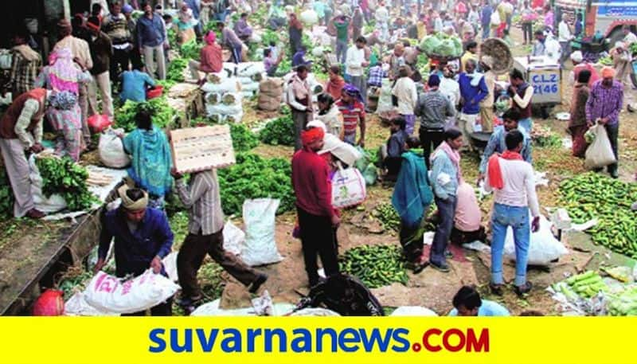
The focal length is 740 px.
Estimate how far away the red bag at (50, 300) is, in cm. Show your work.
Opposite edges: (32, 305), (64, 305)
Real span ≈ 23.8 cm
Span in the image = 64 − 32 = 32 px
Depth = focal length × real span / span in the image = 740 × 23.8 / 32 = 550.4 cm
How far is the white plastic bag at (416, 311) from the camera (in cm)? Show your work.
Opposite edges: (389, 314), (438, 314)
Real span ≈ 36.5 cm
Span in the image = 438 − 389 = 49 px
Depth = focal length × real span / span in the image = 740 × 36.5 / 49 = 551.2 cm
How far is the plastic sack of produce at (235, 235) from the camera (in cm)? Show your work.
Opposite edges: (232, 220), (232, 253)
Real span ≈ 33.0 cm
Span in the image = 253 − 220 = 33 px
Depth = focal length × real span / span in the image = 740 × 33.0 / 33 = 740.0 cm
